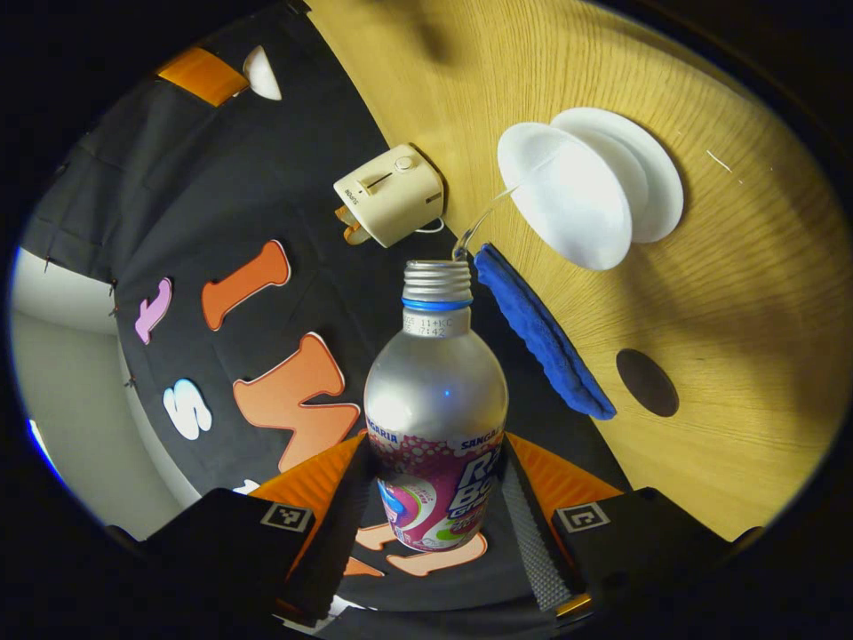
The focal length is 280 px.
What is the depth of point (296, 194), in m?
0.509
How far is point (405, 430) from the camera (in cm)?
9.2
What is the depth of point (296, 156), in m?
0.466
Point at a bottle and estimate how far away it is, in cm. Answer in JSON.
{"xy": [437, 383], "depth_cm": 9.3}
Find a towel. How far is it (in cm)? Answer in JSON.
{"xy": [536, 327], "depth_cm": 39.9}
